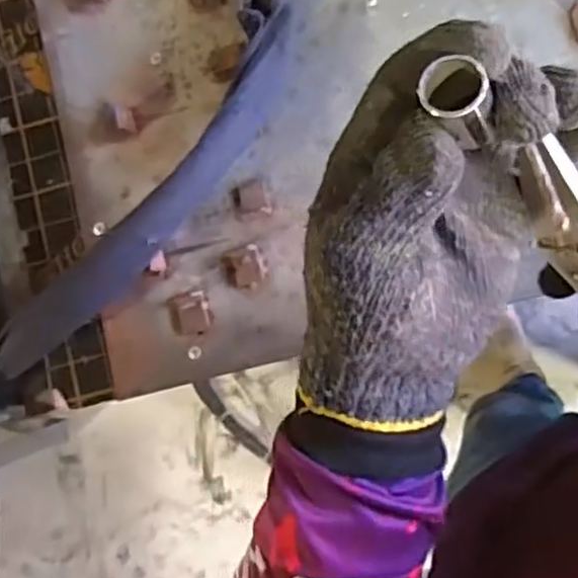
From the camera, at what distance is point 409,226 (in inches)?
9.57

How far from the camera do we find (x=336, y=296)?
253 millimetres

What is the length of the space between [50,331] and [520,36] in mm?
365

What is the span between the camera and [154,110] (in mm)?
509

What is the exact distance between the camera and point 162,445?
1.35 m

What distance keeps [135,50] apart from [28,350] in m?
0.22

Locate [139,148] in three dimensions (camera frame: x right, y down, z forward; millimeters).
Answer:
(-106, -102, 510)

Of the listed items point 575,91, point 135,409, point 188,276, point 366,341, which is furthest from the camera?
point 135,409

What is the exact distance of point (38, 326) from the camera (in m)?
0.49

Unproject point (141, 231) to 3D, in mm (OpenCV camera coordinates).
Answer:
(-92, -38, 458)

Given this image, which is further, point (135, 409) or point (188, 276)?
point (135, 409)

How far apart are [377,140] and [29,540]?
1.45 metres

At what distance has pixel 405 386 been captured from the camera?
287mm

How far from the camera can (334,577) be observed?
12.35 inches

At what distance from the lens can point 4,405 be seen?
0.57 metres

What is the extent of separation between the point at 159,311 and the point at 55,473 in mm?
1059

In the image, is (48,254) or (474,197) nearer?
(474,197)

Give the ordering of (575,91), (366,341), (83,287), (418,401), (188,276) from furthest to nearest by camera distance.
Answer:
(188,276), (83,287), (418,401), (366,341), (575,91)

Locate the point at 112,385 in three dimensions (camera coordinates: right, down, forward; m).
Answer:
(-0.121, 0.065, 0.519)

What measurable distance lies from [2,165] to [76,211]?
75 millimetres

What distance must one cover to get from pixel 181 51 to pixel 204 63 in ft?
0.06

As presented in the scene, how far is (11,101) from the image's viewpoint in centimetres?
52.8

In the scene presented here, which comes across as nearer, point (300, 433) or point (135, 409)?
point (300, 433)
